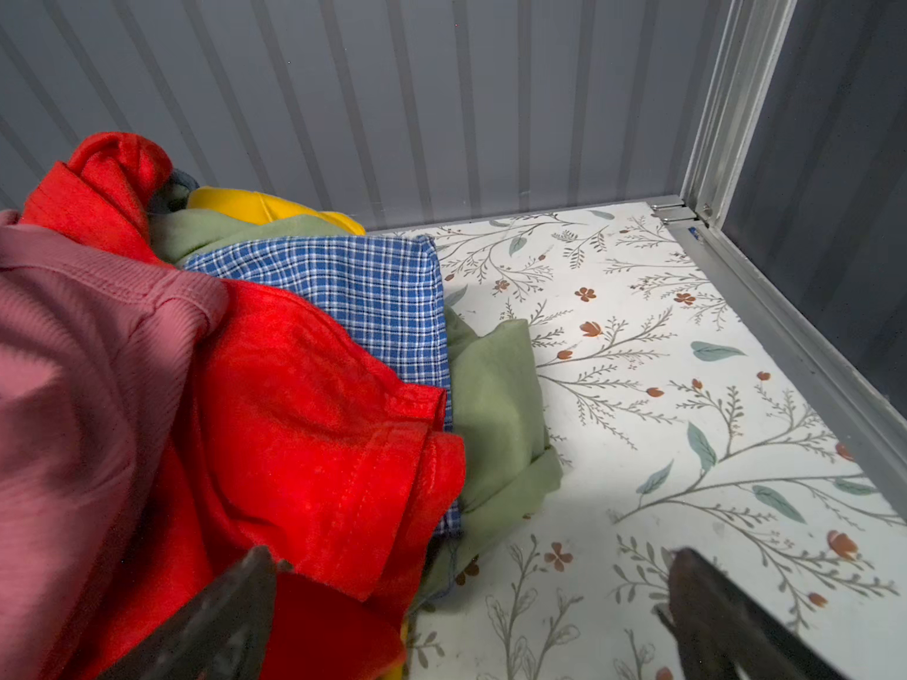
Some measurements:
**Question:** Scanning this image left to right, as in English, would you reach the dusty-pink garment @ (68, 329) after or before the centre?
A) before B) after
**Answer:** A

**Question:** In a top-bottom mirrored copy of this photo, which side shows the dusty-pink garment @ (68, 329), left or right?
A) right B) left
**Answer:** B

